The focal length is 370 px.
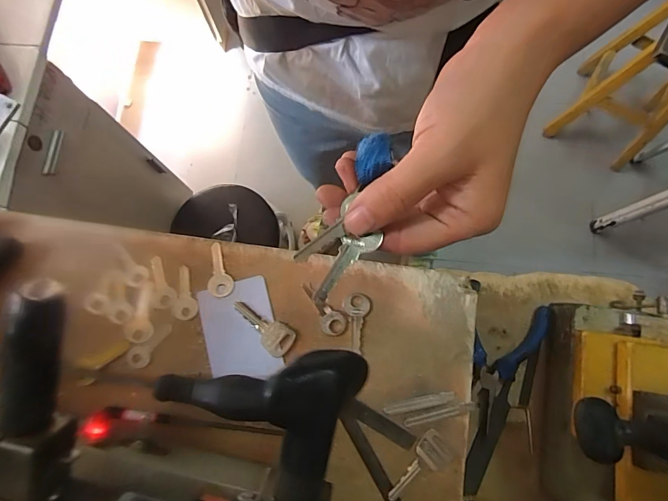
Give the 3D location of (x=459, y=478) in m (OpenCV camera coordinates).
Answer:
(0.088, 0.160, 0.261)

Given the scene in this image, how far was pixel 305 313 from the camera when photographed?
11.36 inches

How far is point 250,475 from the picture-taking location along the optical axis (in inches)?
9.29

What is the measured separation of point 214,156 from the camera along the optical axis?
1.269 metres

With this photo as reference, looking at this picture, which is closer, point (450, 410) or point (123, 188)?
point (450, 410)

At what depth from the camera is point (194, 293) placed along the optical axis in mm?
292

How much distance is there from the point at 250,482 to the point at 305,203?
111.1 centimetres

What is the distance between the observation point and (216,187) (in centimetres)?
100.8

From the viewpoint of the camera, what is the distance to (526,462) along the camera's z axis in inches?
15.27

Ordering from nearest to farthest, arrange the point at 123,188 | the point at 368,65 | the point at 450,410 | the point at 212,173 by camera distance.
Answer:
the point at 450,410 < the point at 368,65 < the point at 123,188 < the point at 212,173

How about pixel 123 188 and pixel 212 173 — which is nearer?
pixel 123 188

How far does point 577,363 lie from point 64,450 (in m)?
0.391

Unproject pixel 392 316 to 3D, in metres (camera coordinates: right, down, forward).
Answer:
(0.045, 0.051, 0.288)

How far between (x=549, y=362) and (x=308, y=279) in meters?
0.285

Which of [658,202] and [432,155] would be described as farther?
[658,202]

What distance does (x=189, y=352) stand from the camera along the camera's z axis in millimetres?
283

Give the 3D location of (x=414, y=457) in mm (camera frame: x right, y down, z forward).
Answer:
(57, 147, 264)

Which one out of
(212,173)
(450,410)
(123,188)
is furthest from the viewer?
(212,173)

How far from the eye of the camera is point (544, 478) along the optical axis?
38.5cm

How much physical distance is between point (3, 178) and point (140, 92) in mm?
991

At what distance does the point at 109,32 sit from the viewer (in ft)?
4.049

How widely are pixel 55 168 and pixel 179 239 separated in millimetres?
444

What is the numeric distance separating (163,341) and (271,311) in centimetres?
8.3
